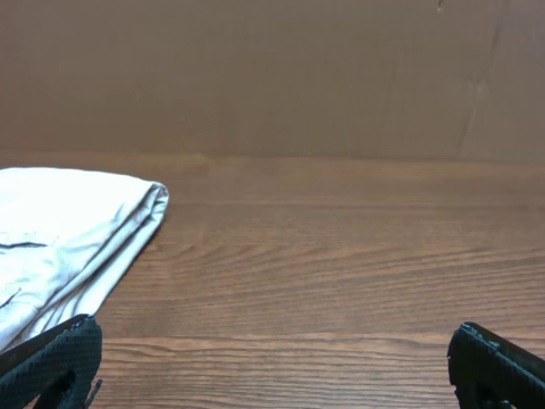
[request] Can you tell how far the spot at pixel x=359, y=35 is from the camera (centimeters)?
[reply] 51.7 cm.
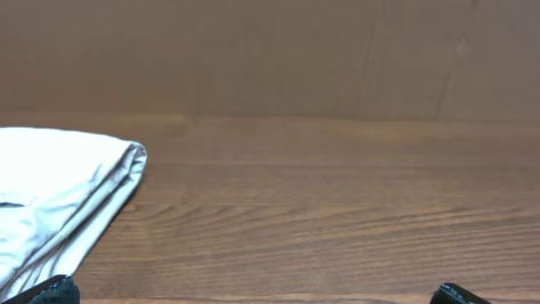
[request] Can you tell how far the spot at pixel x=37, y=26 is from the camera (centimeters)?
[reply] 51.0 cm.
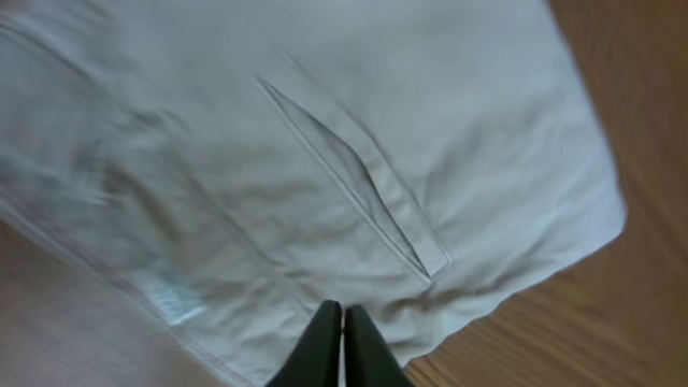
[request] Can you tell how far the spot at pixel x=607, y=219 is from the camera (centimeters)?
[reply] 27.1 cm.
